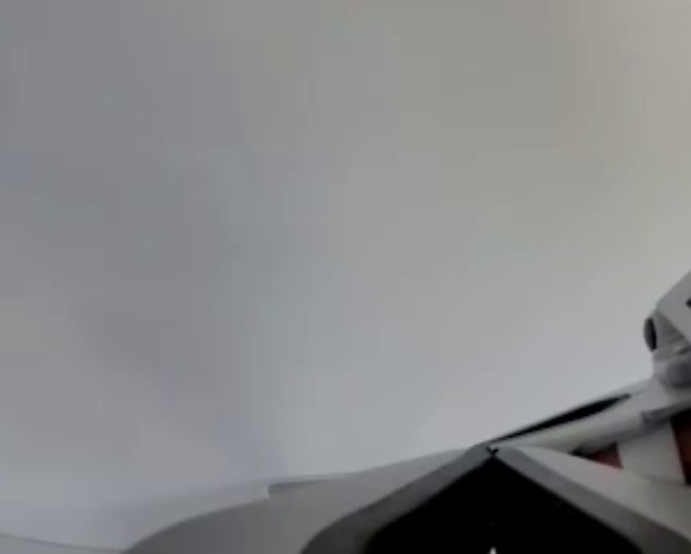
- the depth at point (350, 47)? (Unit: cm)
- 27.4 centimetres
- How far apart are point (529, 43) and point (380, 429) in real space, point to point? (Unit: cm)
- 45.6 centimetres
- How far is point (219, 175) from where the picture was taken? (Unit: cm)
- 26.1 centimetres
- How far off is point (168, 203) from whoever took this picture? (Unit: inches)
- 9.9 inches
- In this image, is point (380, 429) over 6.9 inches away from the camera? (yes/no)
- yes
